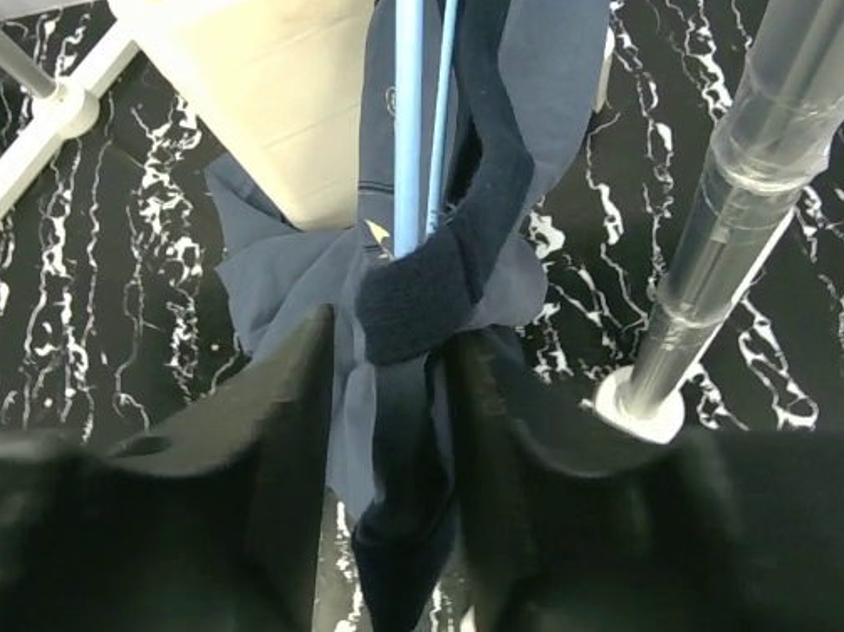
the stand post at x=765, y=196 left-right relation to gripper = right
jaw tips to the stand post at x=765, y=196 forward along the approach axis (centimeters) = 2.1
